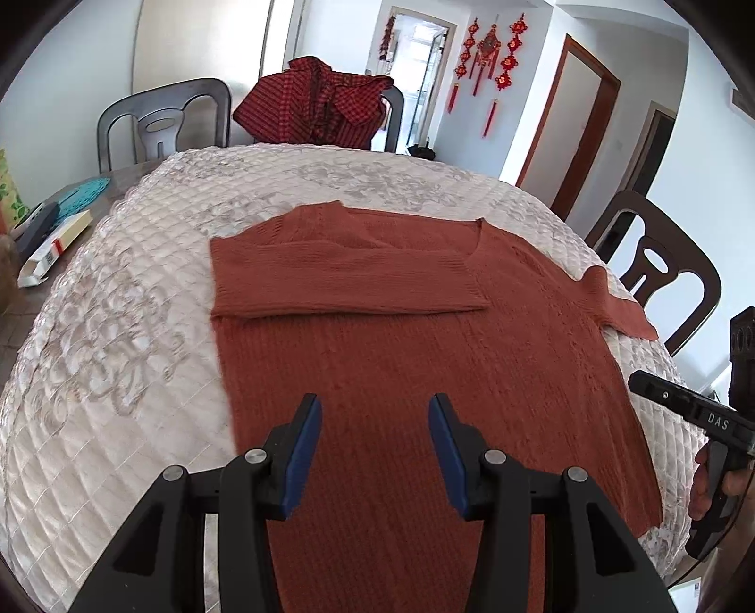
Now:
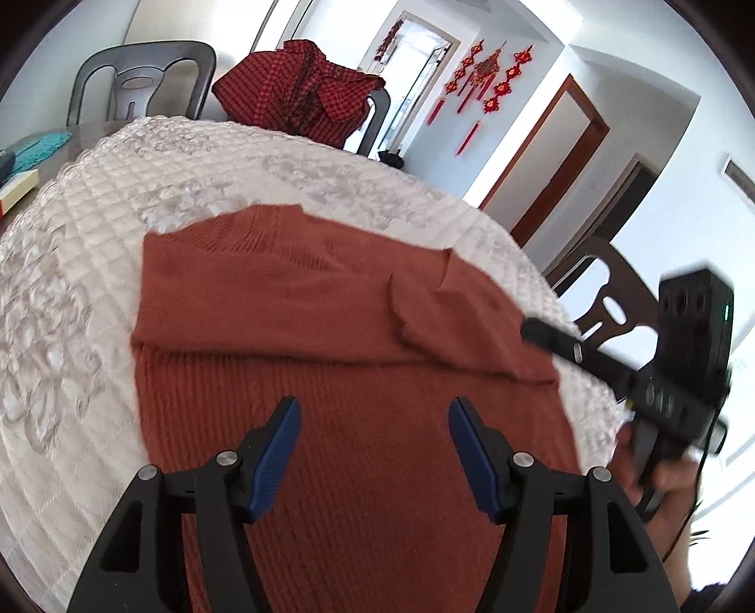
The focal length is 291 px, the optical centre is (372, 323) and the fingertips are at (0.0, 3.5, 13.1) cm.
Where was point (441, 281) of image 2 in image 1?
[475, 246]
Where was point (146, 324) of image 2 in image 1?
[223, 303]
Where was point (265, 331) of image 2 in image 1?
[323, 297]
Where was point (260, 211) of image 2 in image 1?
[305, 211]
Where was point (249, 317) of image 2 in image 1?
[309, 288]
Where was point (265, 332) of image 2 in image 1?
[324, 298]
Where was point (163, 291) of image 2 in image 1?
[235, 278]
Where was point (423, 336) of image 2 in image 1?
[462, 291]
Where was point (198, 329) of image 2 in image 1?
[267, 301]
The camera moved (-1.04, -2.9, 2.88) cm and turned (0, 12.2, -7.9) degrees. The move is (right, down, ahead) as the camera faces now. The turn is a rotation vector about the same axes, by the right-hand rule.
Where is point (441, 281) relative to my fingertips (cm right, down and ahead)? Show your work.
Match in image 1: (475, 246)
Lens distortion: too large to triangulate
Estimated depth ≈ 28.4 cm
Right of the camera ≈ 6.9 cm
Down from the camera ≈ -4.2 cm
From the fingertips = (right, down, depth) − fingertips = (6.9, -4.2, 28.4) − (0.0, 3.5, 13.1) = (6.9, -7.7, 15.3) cm
Is that point where the fingertips would close? no
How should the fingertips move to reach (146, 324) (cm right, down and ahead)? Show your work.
Match in image 1: (223, 303)
Lens distortion: too large to triangulate
Estimated depth ≈ 11.2 cm
Right of the camera ≈ -11.2 cm
Down from the camera ≈ 0.0 cm
From the fingertips = (right, down, depth) − fingertips = (-11.2, 0.0, 11.2) − (0.0, 3.5, 13.1) = (-11.2, -3.5, -1.9) cm
Is that point where the fingertips would close? no
